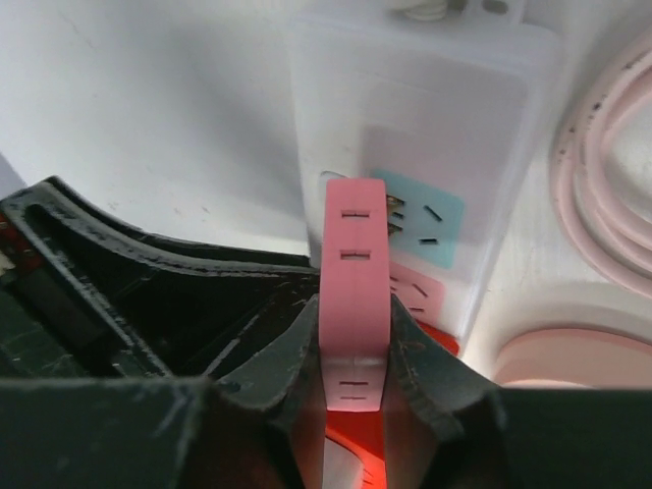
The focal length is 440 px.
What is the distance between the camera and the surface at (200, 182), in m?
About 0.267 m.
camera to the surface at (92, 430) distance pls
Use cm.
It's about 3.3 cm away.
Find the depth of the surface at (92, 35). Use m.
Roughly 0.232 m.
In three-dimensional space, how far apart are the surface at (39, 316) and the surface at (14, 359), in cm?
Straight line: 1.2 cm.
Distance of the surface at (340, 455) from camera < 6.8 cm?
Nope.
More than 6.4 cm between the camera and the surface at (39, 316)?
Yep.
